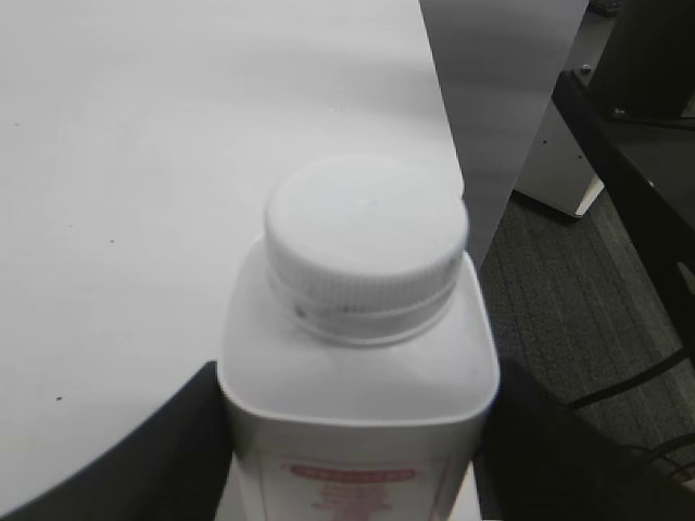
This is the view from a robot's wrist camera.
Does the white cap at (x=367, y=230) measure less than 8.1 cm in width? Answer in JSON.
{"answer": true}

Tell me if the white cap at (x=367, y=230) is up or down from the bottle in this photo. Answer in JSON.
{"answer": "up"}

